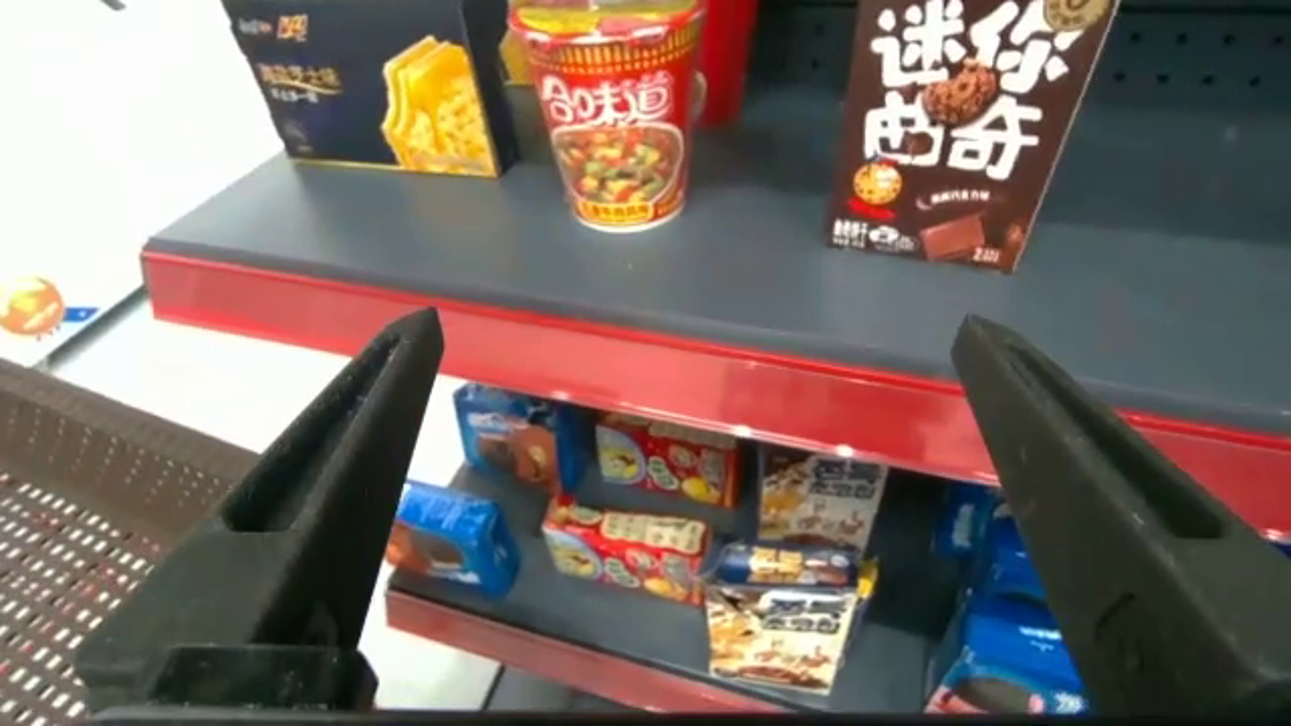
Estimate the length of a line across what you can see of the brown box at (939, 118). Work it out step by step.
Actual size ≈ 8.7 cm
Edges: (846, 105), (1063, 136)
Size in the image = √((1063 - 846)² + (136 - 105)²) = 219 px
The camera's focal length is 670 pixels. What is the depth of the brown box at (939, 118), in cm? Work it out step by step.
Distance from the camera = focal length × actual size / size in the image = 670 × 8.7 / 219 = 26.6 cm
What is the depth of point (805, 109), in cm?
45.1
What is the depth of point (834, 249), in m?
0.334
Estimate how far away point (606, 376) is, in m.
0.317
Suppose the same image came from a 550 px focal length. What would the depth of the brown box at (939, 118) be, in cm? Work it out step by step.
Distance from the camera = focal length × actual size / size in the image = 550 × 8.7 / 219 = 21.8 cm
